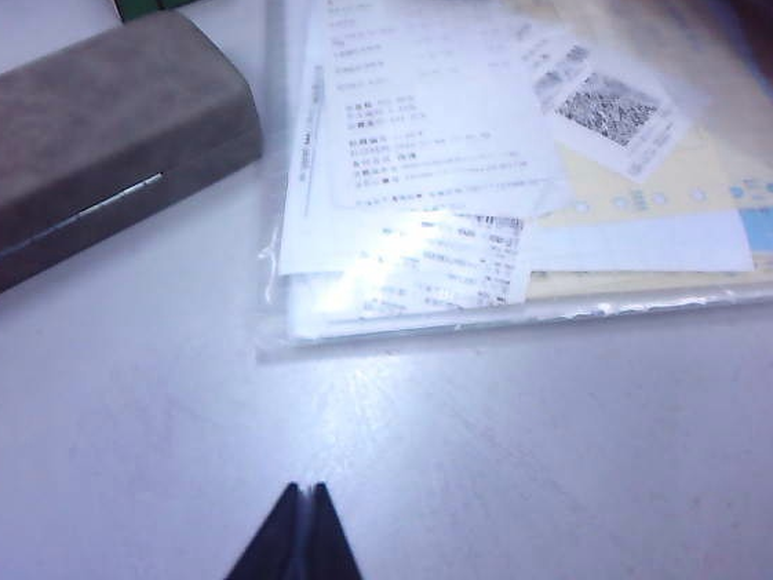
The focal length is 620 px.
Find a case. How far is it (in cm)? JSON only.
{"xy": [66, 154], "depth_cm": 19.9}
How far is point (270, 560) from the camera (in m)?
0.077
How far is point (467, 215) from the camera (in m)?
0.212
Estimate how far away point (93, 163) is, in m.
0.198
